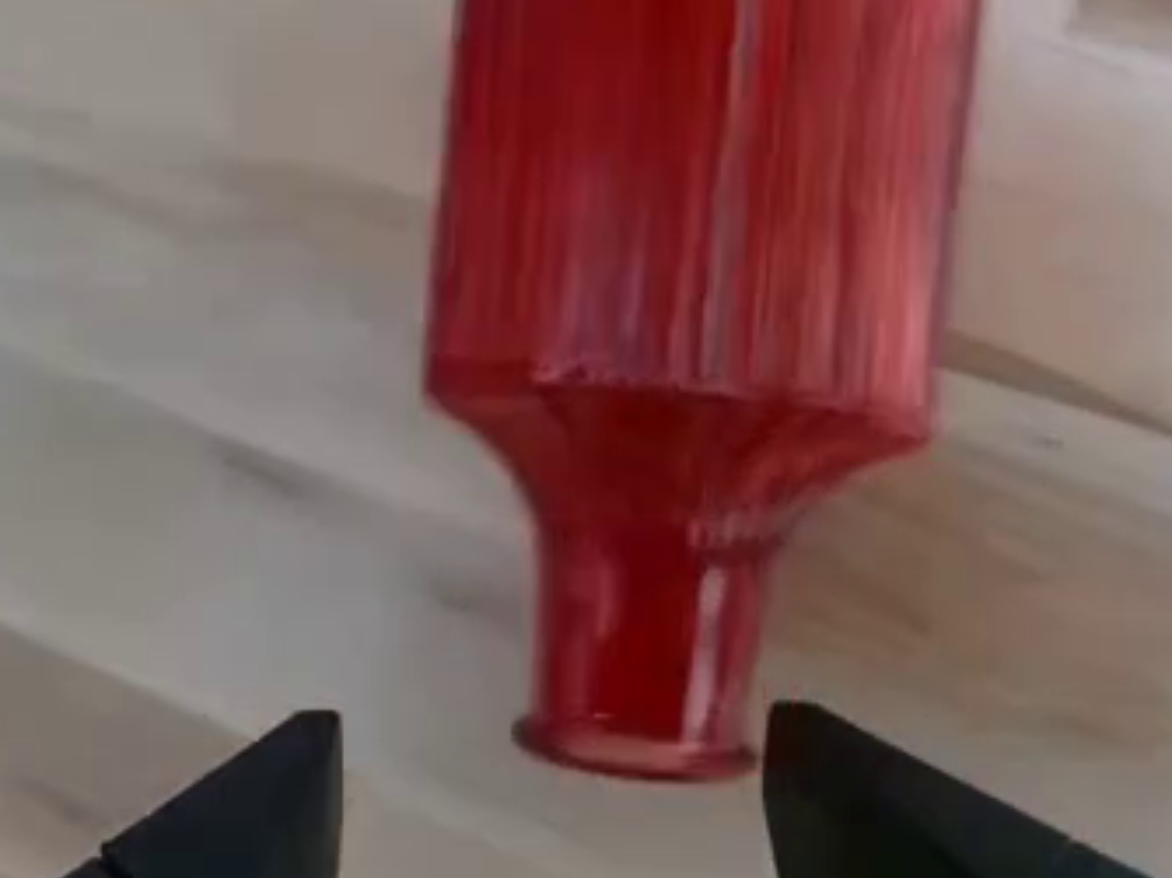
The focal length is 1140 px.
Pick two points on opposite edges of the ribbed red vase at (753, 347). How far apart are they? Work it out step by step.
True size ≈ 5.1 cm
Endpoints: (431, 314), (932, 366)
Apparent size = √((932 - 431)² + (366 - 314)²) = 504 px
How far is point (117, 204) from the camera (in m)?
0.19
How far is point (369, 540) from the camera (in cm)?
17.7
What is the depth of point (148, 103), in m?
0.18
